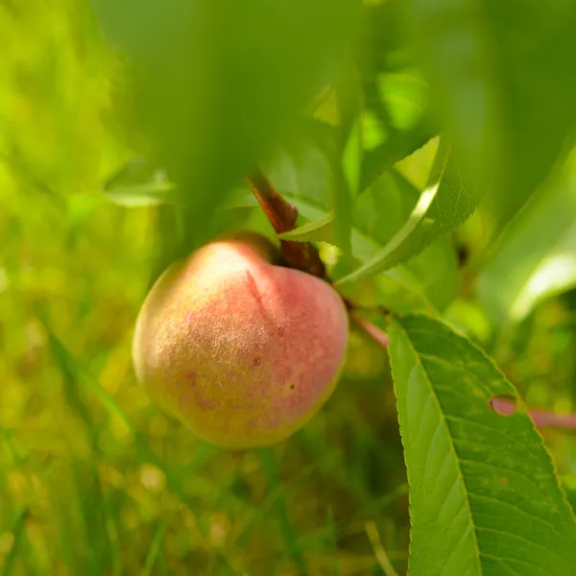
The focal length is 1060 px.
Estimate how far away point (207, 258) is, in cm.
29.9
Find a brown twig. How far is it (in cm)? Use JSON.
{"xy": [285, 225], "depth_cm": 30.2}
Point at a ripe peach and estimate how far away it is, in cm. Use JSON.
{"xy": [240, 344], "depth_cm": 28.6}
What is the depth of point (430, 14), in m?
0.175
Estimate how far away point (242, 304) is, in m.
0.288
